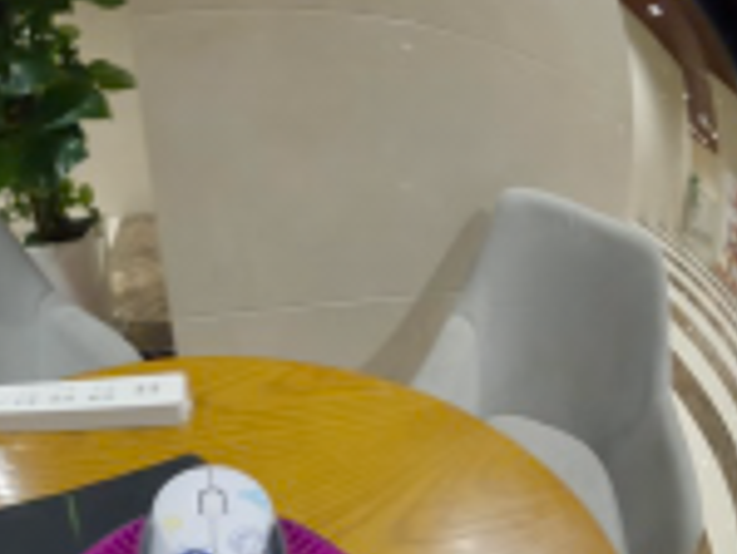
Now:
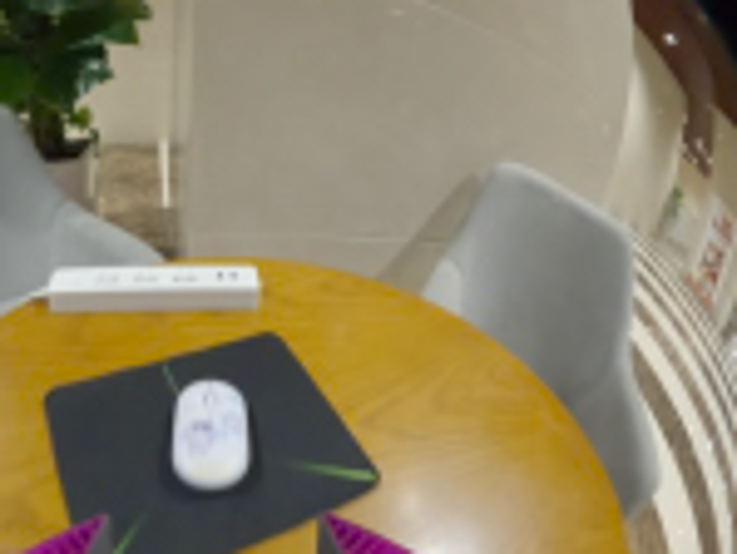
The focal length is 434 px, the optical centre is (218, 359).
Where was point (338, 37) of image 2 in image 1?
[298, 78]
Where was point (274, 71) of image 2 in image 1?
[233, 130]
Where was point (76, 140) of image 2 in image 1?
[79, 220]
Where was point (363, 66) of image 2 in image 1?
[332, 107]
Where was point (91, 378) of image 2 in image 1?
[1, 507]
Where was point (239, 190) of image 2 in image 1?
[218, 266]
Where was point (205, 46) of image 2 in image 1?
[154, 115]
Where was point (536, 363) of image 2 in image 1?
[569, 413]
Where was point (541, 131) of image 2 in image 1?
[548, 144]
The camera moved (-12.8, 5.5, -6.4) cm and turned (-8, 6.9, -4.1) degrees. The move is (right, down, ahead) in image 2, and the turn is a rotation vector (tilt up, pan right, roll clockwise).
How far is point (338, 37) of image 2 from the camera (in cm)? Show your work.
Same point in image 1: (298, 78)
Lens distortion: too large to triangulate
Estimated depth ≈ 63.8 cm
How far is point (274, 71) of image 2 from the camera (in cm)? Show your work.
Same point in image 1: (233, 130)
Lens distortion: too large to triangulate
Estimated depth ≈ 68.7 cm
